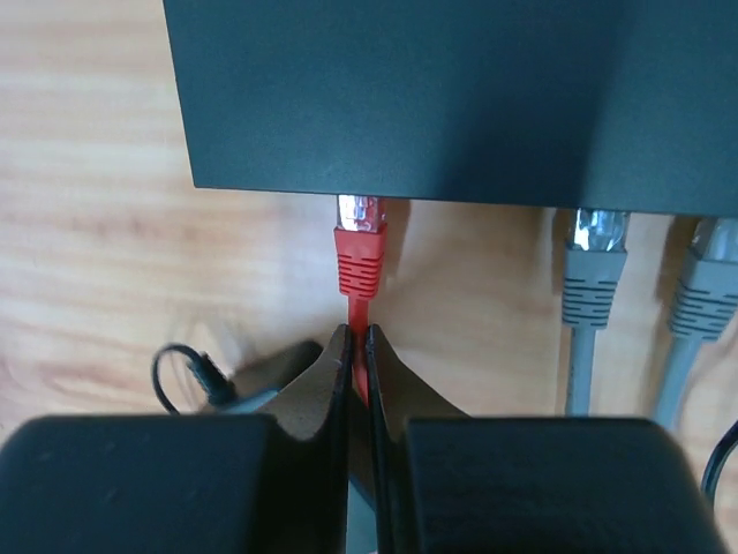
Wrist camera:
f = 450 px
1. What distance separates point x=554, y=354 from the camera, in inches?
5.4 inches, roughly.
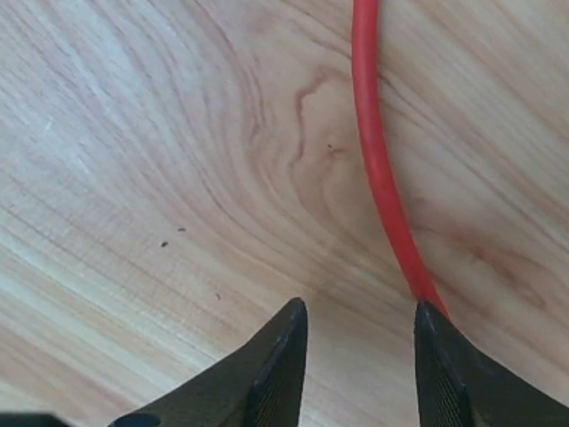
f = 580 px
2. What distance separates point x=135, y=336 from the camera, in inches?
6.3 inches, roughly.
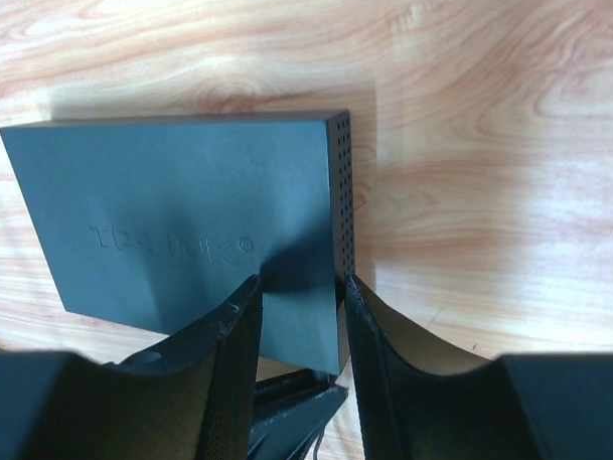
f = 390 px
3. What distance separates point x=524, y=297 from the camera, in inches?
5.5 inches, roughly.
